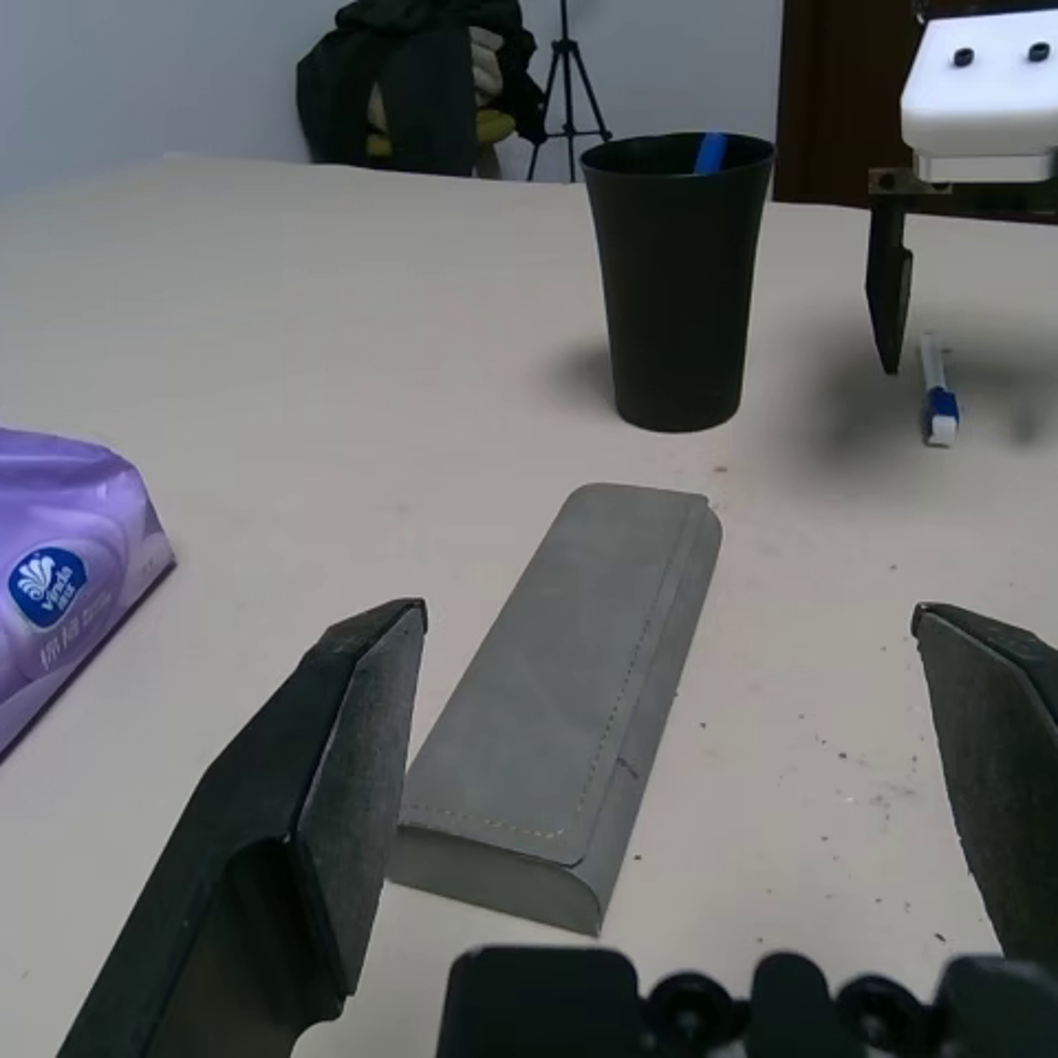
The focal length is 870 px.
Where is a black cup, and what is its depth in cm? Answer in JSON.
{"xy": [677, 232], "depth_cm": 33.3}
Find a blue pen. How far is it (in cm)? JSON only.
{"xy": [715, 142], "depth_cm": 37.4}
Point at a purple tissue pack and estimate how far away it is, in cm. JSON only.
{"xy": [25, 541], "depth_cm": 26.4}
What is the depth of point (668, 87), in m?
2.258
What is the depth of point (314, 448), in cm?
40.3
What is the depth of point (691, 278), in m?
0.346
